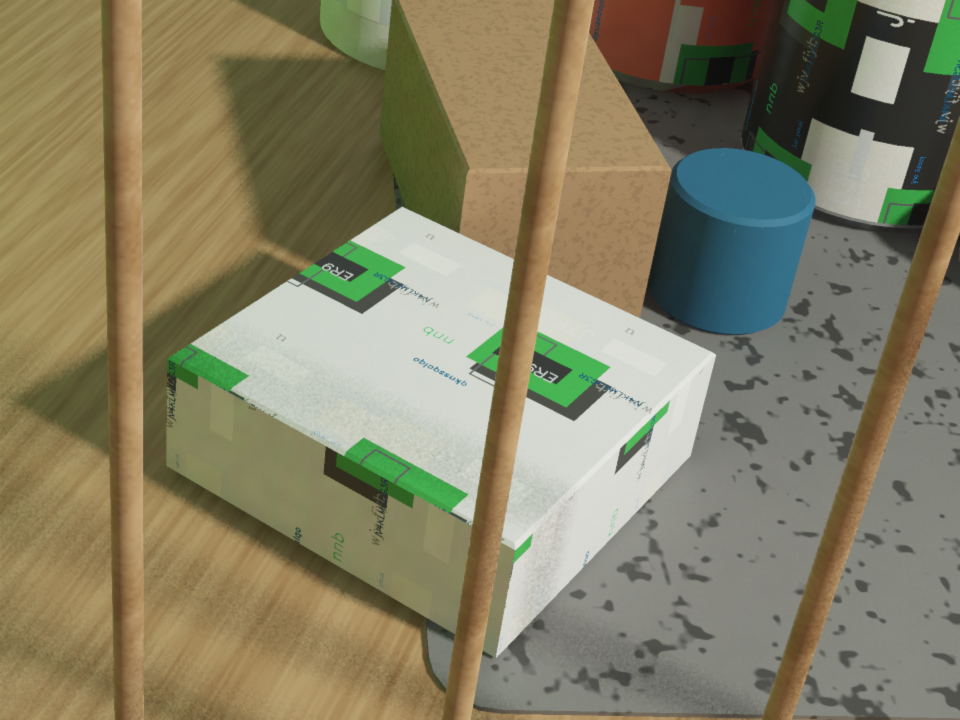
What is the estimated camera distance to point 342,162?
46.8cm

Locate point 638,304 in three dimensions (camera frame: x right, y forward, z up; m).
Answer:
(0.040, 0.418, 0.014)

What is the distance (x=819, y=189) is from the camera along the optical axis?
1.525 ft

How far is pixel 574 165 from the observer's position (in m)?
0.39

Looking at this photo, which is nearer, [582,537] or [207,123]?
[582,537]

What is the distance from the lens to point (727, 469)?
0.38m

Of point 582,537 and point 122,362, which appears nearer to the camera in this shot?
point 122,362

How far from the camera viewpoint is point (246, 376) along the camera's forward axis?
1.100 feet

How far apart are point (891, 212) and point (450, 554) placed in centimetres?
20.4

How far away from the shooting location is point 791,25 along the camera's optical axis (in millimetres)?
455

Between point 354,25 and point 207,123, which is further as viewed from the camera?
point 354,25

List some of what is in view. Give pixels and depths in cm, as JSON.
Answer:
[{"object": "cylinder", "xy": [730, 240], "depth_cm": 40.3}]

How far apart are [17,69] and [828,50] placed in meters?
0.23

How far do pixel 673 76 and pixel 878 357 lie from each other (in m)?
0.13

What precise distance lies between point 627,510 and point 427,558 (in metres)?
0.05

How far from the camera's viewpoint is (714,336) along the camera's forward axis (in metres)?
0.42

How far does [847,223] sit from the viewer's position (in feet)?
1.54

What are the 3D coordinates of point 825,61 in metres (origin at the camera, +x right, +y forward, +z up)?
(0.093, 0.447, 0.080)
